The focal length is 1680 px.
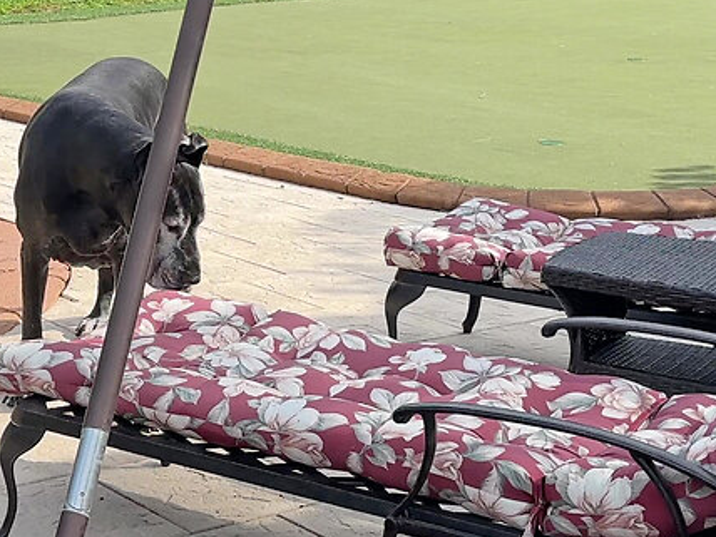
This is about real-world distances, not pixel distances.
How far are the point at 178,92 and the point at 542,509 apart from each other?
1.97 metres

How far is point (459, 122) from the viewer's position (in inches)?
454

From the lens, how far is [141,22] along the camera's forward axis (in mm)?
15977

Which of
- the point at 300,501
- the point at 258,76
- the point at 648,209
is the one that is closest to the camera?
the point at 300,501

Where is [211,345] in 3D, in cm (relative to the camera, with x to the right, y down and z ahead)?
(-42, 22, 488)

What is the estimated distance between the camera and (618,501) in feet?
12.2

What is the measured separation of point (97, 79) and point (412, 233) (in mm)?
1288

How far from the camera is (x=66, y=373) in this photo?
4.37 meters

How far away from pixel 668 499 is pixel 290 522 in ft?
4.80

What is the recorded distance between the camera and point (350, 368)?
493 centimetres

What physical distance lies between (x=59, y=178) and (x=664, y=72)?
30.9 feet

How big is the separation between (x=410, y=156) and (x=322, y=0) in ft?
30.3

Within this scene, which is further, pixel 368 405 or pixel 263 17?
pixel 263 17

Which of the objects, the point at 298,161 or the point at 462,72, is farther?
the point at 462,72

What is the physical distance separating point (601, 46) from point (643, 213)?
742 centimetres

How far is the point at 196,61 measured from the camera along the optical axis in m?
2.06

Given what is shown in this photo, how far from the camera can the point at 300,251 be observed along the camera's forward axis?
304 inches

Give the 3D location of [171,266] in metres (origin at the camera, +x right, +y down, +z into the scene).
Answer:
(-0.62, -0.01, 5.61)

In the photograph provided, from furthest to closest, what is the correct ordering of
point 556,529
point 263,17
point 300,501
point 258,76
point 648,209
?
point 263,17 > point 258,76 > point 648,209 > point 300,501 > point 556,529

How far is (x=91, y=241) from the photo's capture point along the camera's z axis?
5.48m

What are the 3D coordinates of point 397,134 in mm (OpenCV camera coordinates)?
(240, -853, 11002)

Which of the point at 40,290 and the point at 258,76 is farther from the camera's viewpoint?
the point at 258,76

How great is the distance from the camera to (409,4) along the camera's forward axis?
19.0 metres
